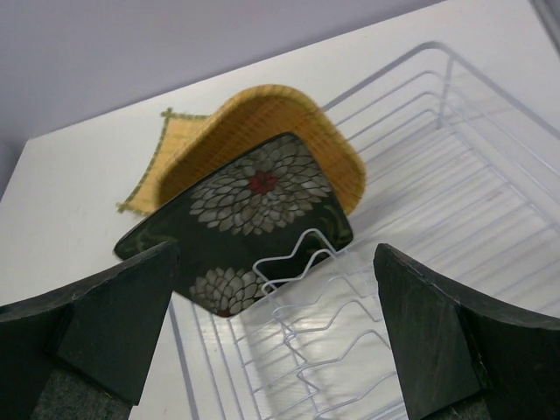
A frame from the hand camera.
In this image, is the surface at (431, 309) over 8 inches away from the camera? True or false?
False
Please tell me the depth of the surface at (473, 367) as seen from the camera. Answer in inches.
2.7 inches
How far from the camera would you say the surface at (265, 351) is? Answer in inches.
16.1 inches
